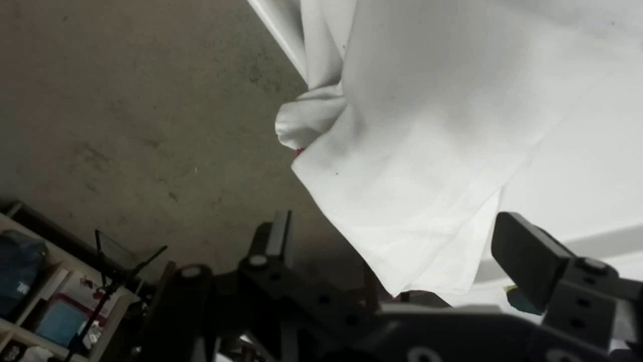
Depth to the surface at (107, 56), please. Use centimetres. around 105.1 cm
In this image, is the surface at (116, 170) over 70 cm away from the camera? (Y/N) Y
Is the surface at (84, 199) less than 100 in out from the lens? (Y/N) Y
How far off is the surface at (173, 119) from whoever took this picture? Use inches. around 46.6 in
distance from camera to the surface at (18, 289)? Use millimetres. around 1689 mm
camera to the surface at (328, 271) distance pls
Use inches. around 68.7 in
